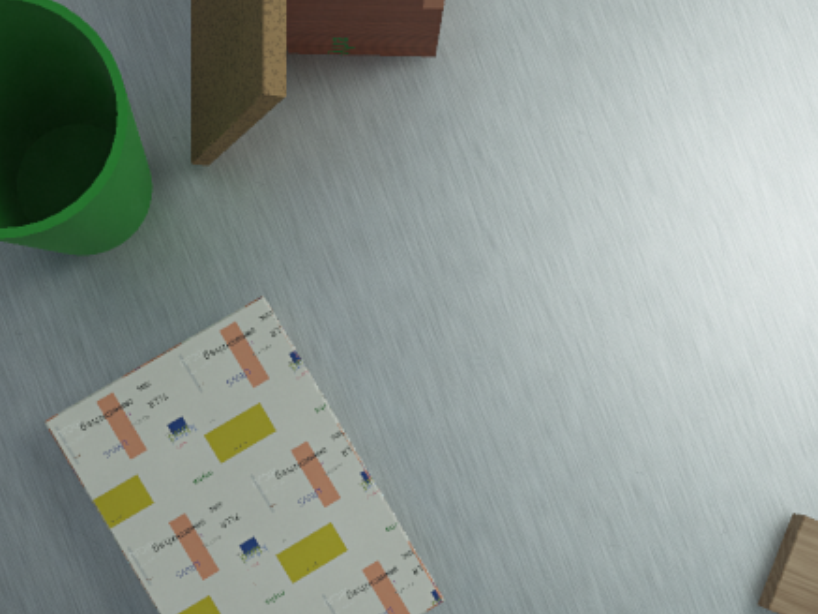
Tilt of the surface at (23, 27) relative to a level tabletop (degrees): 83
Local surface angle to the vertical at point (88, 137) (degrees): 89
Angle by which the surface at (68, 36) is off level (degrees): 83
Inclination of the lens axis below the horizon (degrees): 83
